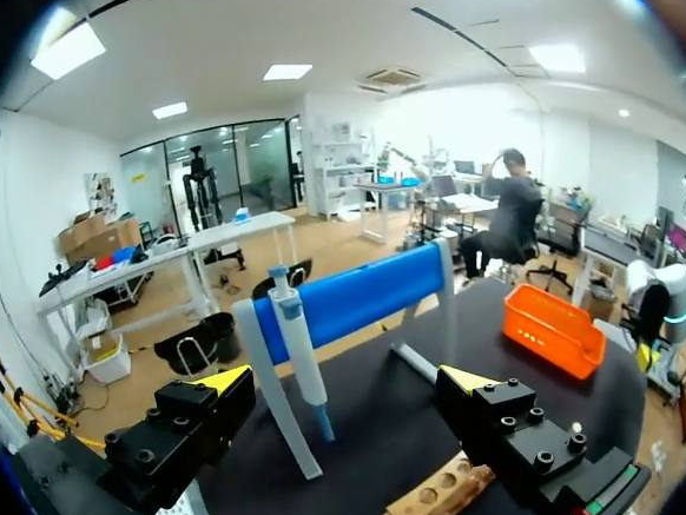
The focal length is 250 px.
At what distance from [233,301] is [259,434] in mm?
2117

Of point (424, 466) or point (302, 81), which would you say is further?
point (302, 81)

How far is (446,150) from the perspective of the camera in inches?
128.71

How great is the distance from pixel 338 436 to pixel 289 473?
0.342ft

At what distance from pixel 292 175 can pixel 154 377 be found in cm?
530.0

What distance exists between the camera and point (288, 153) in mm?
5512

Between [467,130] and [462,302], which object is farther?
[467,130]

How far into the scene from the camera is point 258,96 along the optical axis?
12.533 feet

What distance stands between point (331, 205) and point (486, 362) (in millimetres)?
4416

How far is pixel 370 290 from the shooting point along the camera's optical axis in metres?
0.286

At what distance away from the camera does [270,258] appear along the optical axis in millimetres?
3137

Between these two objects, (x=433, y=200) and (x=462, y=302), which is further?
(x=433, y=200)

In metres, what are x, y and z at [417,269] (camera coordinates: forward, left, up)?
(0.323, -0.099, -0.015)

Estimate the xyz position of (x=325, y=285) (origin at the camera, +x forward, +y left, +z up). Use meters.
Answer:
(0.261, 0.018, -0.030)

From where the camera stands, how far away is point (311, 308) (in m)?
0.252

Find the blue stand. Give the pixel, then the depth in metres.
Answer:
(356,297), 0.277 metres

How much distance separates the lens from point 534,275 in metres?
2.213

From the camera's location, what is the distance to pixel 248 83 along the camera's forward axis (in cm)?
300.6

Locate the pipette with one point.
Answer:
(298, 352)
